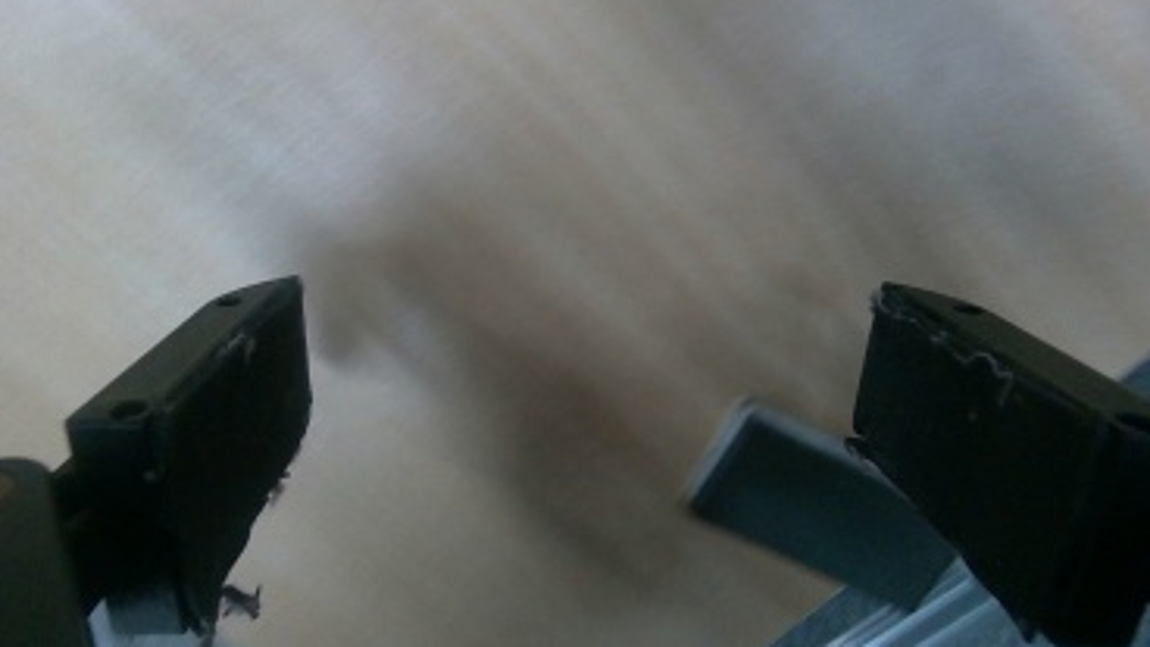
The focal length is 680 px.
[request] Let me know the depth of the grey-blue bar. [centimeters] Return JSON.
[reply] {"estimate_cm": 11.8}
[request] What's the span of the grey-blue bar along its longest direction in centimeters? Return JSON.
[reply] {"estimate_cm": 4.2}
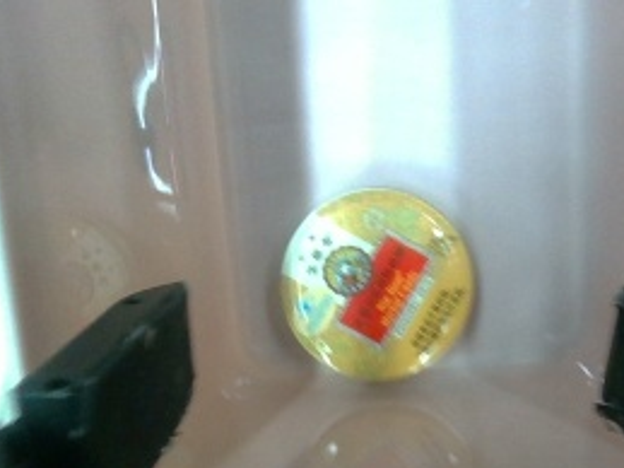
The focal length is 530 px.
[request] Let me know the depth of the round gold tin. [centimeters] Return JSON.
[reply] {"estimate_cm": 18.9}
